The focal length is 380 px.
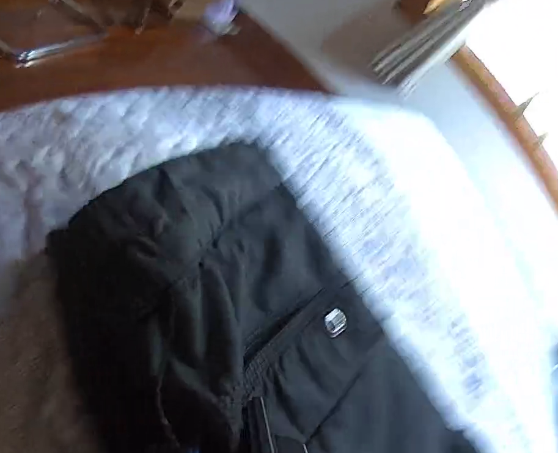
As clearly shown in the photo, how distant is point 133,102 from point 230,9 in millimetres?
2282

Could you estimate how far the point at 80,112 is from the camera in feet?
0.830

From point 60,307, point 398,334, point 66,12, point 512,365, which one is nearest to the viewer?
point 60,307

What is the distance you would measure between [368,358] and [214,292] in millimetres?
117

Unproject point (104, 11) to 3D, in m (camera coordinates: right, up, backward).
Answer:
(-0.788, 1.134, -1.509)

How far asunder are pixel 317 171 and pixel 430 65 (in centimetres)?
174.4

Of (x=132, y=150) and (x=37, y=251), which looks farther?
(x=132, y=150)

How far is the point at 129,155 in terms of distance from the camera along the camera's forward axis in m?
0.258

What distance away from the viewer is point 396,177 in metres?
0.744

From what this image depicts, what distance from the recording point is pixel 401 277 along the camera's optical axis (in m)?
0.456

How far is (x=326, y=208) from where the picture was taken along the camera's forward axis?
1.343 feet

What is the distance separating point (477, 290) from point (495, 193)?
1413 millimetres

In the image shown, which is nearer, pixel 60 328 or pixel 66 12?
pixel 60 328

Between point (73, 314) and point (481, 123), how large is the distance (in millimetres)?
2212

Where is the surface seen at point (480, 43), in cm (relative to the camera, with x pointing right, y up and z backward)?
(119.1, 113.8, -178.3)

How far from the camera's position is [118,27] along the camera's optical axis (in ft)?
4.961

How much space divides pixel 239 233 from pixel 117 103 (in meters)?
0.193

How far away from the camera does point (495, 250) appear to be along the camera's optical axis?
126.5 cm

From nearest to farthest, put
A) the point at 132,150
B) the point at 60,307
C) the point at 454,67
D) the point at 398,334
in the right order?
the point at 60,307 → the point at 132,150 → the point at 398,334 → the point at 454,67

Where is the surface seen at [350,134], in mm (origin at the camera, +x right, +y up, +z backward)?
(138, 180, -694)

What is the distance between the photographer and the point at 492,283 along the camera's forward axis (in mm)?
965

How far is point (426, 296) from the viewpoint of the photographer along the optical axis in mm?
491

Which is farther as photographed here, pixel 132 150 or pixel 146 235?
pixel 132 150
